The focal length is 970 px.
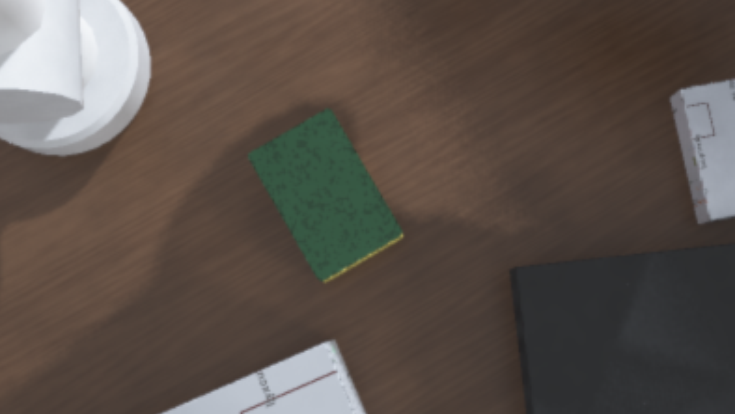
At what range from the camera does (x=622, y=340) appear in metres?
0.56

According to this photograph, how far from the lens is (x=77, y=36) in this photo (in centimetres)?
53.2

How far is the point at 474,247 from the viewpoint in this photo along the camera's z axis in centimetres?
60.8

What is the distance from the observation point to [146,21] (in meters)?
0.64
